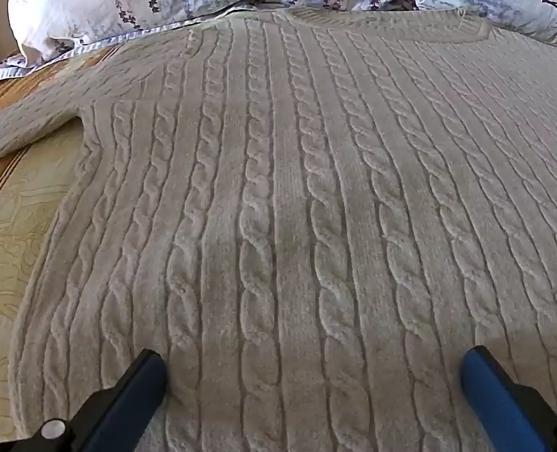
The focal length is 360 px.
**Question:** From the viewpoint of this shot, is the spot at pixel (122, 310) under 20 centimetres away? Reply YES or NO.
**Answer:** YES.

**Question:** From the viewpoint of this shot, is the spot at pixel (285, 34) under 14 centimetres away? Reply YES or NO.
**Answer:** NO.

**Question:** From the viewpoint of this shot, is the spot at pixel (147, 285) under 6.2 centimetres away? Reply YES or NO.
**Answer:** NO.

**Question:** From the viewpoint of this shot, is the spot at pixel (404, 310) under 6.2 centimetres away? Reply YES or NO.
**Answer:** NO.

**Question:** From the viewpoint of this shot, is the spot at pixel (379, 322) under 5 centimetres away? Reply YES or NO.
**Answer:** NO.

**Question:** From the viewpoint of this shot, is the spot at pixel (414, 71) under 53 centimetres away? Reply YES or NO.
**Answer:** YES.

